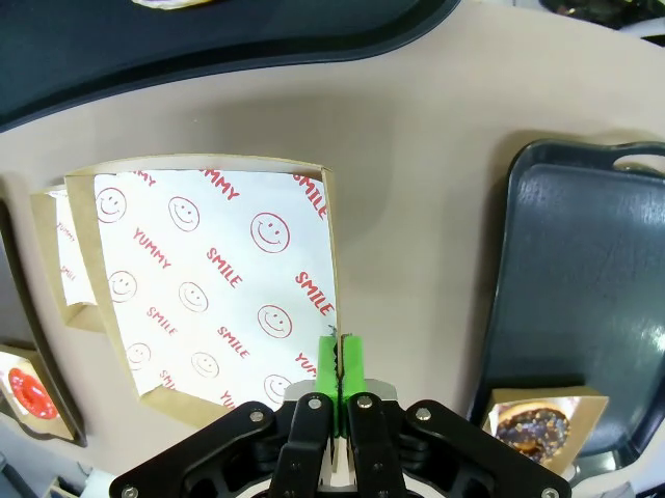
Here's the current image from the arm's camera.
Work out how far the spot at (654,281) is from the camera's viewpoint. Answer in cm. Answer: 26.7 centimeters.
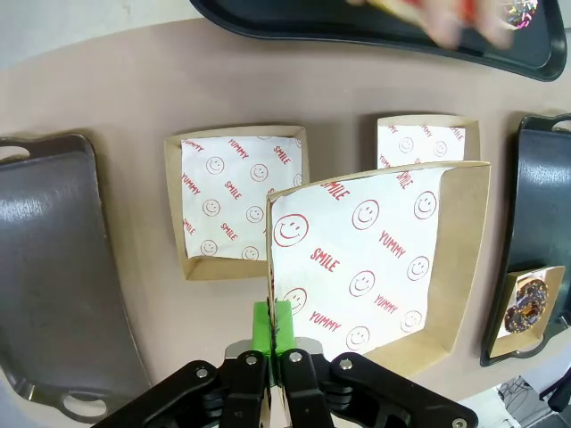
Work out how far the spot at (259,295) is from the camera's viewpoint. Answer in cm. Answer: 35.6 centimeters.
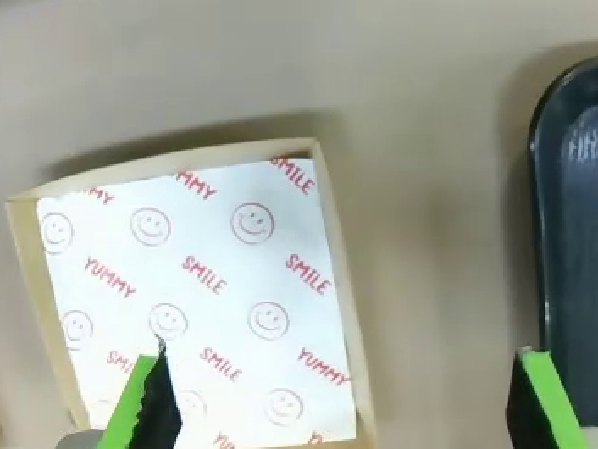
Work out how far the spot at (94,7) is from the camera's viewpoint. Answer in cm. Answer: 23.5 centimeters.
